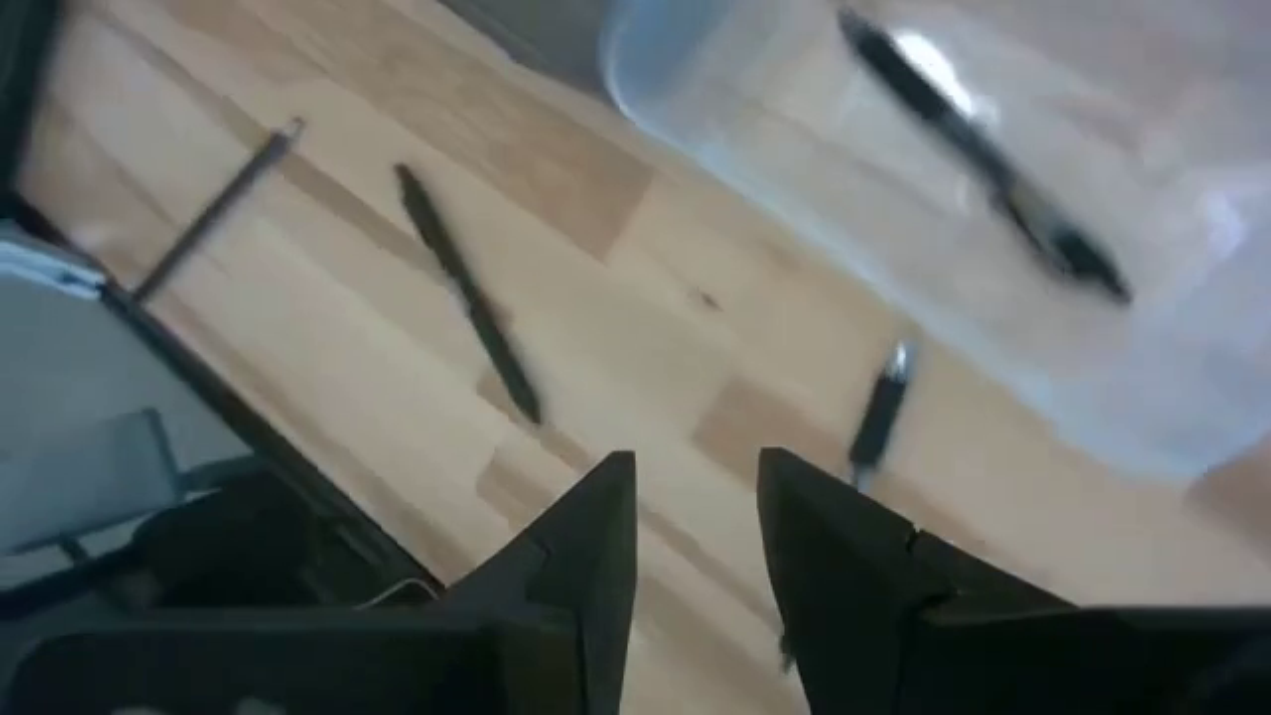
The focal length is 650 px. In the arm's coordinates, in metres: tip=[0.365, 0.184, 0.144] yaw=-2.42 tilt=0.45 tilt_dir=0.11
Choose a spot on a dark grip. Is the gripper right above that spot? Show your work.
Dark grip: pixel (888, 388)
Going straight down, the gripper lands at: (810, 367)
Offset right in the picture ≈ 0.029 m
Offset up in the picture ≈ -0.006 m
Picture right, in the arm's axes = (cos(yaw), sin(yaw)) = (cos(-2.42), sin(-2.42)) = (-0.751, -0.661)
Picture up, in the arm's axes = (-sin(yaw), cos(yaw)) = (0.661, -0.751)
Move = offset right × picture right + offset up × picture up = 0.029 × (-0.751, -0.661) + (-0.006) × (0.661, -0.751) = (-0.026, -0.015) m
New position = tip + move = (0.365, 0.184) + (-0.026, -0.015) = (0.339, 0.169) m
Distance to move = √((-0.026)² + (-0.015)²) = 0.030 m
Lined up (within 0.02 m)? 0.030 ≥ 0.02, so no
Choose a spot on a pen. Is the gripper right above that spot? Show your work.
Pen: pixel (1069, 251)
Going straight down, the gripper lands at: (810, 367)
Offset right in the picture ≈ 0.086 m
Offset up in the picture ≈ 0.045 m
Picture right, in the arm's axes = (cos(yaw), sin(yaw)) = (cos(-2.42), sin(-2.42)) = (-0.751, -0.661)
Picture up, in the arm's axes = (-sin(yaw), cos(yaw)) = (0.661, -0.751)
Move = offset right × picture right + offset up × picture up = 0.086 × (-0.751, -0.661) + 0.045 × (0.661, -0.751) = (-0.035, -0.091) m
New position = tip + move = (0.365, 0.184) + (-0.035, -0.091) = (0.330, 0.093) m
Distance to move = √((-0.035)² + (-0.091)²) = 0.097 m
Lined up (within 0.02 m)? 0.097 ≥ 0.02, so no
